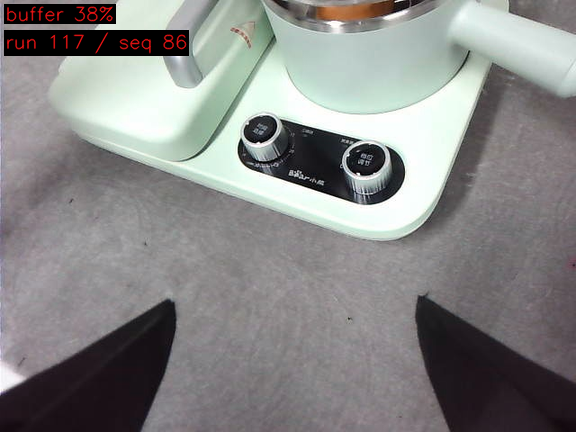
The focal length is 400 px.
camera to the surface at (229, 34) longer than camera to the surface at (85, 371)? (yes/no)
Yes.
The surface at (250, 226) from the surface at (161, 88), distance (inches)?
Roughly 5.4 in.
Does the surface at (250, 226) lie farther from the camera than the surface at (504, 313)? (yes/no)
Yes.
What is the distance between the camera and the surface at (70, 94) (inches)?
14.1 in.
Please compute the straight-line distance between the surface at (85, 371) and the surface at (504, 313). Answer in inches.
approx 11.0 in
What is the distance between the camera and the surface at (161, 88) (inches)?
Estimated at 13.1 in.
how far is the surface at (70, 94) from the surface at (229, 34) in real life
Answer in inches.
My estimate is 6.0 in.
